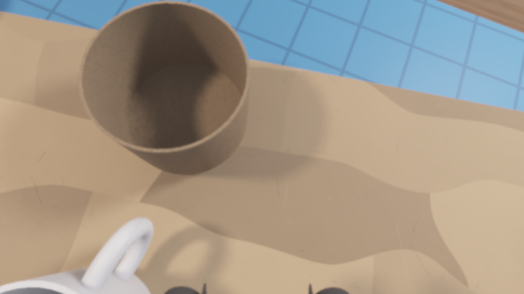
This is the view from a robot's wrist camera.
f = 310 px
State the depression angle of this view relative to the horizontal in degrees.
~75°

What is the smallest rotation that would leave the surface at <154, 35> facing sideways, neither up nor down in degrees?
~0°

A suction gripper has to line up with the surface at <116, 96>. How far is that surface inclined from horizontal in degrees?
~89°

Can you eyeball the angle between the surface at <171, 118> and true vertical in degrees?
~90°

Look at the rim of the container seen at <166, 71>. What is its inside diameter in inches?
~3.2 inches

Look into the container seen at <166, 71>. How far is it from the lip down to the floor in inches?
~2.5 inches

